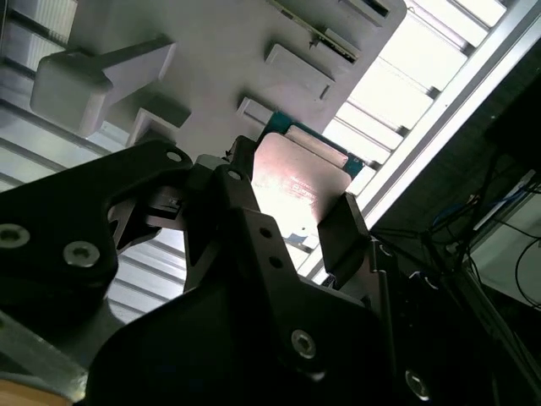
Prompt: Tell me how far into the scene pixel (x=200, y=261) sits, measured from the camera. Tell me briefly.
Response: 100 millimetres.

Prompt: Tell me how far into the scene pixel (x=110, y=61) sits, measured from the camera. Tell me briefly.
Response: 175 millimetres.

Prompt: Tell me how far into the scene pixel (x=387, y=304) sits, measured from the camera. Tell me briefly.
Response: 88 millimetres.

Prompt: Tell me how far into the scene pixel (x=420, y=121) sits, measured from the camera. Tell me briefly.
Response: 299 millimetres.

Prompt: Tell me how far into the scene pixel (x=521, y=251) sits, measured from the camera. Tell me briefly.
Response: 1249 millimetres.

